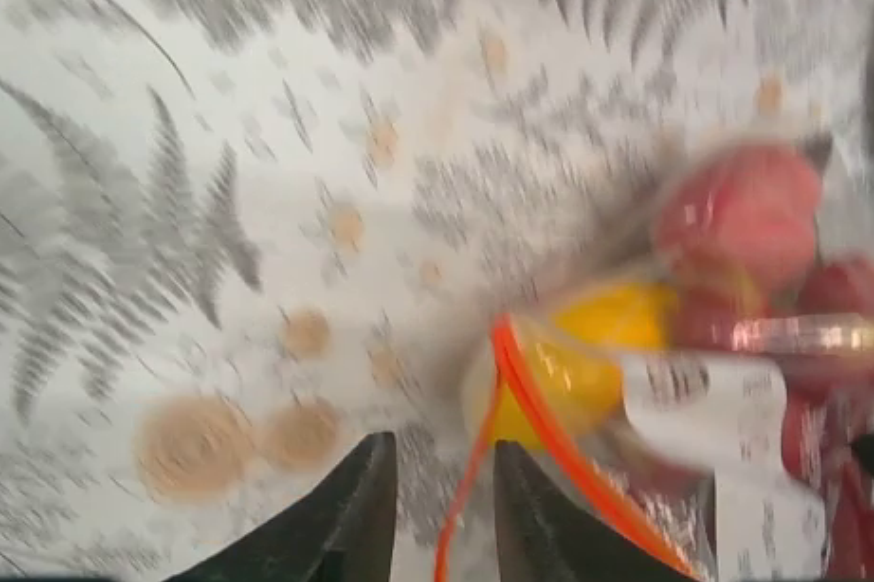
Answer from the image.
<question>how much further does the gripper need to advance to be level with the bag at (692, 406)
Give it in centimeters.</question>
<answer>4.9</answer>
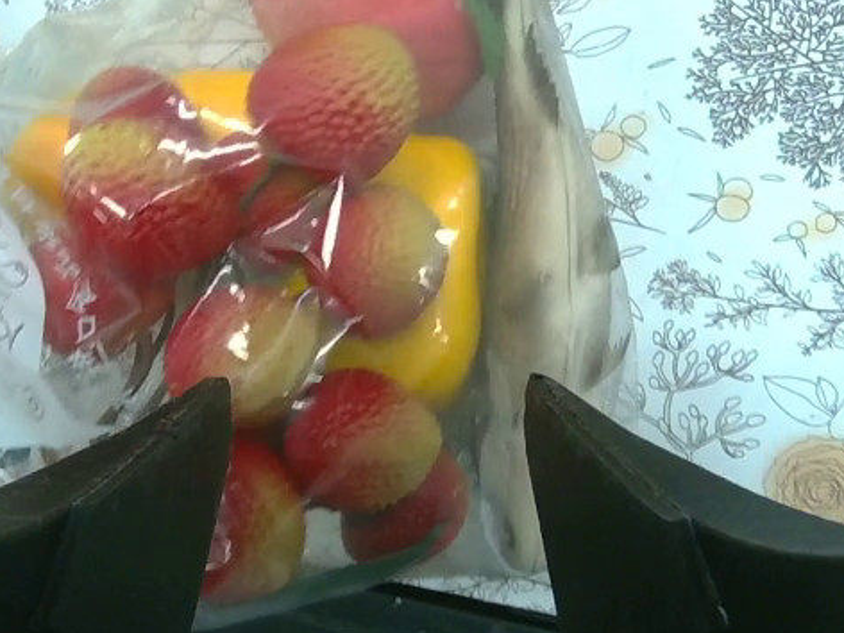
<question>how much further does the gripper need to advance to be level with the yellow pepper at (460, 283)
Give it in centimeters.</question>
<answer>3.5</answer>
